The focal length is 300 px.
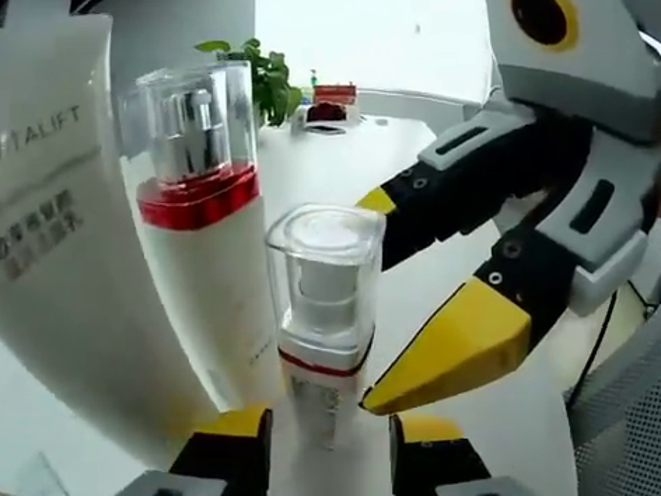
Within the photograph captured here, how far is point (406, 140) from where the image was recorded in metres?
0.887

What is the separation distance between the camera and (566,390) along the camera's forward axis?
0.482 ft

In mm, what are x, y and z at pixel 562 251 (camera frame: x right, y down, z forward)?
(63, -1, 63)

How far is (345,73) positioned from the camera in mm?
2020

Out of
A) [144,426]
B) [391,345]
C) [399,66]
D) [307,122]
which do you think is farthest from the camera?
[399,66]

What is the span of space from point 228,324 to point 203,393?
0.031 m

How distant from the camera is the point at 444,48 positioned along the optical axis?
69.02 inches

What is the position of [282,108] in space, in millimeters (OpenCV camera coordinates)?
(-141, -415, 801)

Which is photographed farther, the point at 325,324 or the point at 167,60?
the point at 167,60

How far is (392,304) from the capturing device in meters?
0.232

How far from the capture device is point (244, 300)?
0.106 metres

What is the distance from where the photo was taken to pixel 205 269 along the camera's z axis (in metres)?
0.089

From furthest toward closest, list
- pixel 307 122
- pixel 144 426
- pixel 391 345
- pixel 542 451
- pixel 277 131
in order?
pixel 307 122 → pixel 277 131 → pixel 391 345 → pixel 542 451 → pixel 144 426

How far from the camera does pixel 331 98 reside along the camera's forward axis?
1.369 meters

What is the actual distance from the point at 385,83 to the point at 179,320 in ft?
7.727

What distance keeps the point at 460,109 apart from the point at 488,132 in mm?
2298

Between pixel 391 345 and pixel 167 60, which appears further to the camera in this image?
pixel 167 60

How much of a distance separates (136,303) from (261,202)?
57 millimetres

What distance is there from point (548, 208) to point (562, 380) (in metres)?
0.170

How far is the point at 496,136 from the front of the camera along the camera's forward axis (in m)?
0.099

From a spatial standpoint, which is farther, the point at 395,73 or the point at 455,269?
the point at 395,73

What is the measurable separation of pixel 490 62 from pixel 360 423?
247.4cm

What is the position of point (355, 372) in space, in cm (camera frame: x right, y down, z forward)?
(0.7, 3.7, 8.4)
